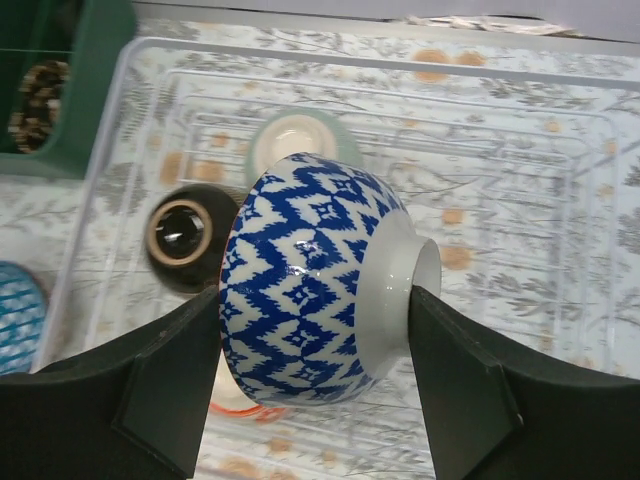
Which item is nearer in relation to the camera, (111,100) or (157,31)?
(111,100)

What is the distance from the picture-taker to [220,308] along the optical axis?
13.2cm

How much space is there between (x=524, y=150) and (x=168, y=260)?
34.4 centimetres

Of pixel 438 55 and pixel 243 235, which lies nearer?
pixel 243 235

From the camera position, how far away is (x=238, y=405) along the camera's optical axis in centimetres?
30.0

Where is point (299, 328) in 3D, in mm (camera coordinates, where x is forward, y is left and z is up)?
(127, 7, -27)

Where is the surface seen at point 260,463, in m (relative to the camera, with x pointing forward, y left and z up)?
(0.353, 0.054, -0.198)

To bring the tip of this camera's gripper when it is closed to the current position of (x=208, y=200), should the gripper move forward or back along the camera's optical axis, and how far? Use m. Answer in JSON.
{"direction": "forward", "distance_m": 0.173}

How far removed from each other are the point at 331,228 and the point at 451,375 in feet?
0.193

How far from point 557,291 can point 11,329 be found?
1.554 ft

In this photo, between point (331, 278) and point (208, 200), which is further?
point (208, 200)

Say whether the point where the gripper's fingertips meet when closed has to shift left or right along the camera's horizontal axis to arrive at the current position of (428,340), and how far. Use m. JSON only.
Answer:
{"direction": "right", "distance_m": 0.034}

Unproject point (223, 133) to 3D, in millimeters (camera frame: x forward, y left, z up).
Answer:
(417, 103, 118)

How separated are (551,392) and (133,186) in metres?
0.438

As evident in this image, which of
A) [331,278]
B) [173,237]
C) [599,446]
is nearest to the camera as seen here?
[599,446]

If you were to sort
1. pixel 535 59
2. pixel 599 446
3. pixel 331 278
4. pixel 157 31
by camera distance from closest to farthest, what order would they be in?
pixel 599 446 < pixel 331 278 < pixel 535 59 < pixel 157 31

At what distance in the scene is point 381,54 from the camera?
0.416 meters

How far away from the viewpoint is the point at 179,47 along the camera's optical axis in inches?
17.49

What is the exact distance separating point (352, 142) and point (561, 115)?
21.6cm

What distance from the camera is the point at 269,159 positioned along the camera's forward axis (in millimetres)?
318

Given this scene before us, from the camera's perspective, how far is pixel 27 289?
1.072 feet

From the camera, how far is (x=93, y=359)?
8.0 cm

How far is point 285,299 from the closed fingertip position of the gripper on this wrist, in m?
0.026

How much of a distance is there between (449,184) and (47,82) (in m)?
0.406

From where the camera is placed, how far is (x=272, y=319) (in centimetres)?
12.7

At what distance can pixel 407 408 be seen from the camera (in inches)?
13.71

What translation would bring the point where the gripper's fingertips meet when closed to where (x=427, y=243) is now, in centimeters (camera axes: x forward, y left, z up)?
(0.6, -4.4, 1.9)
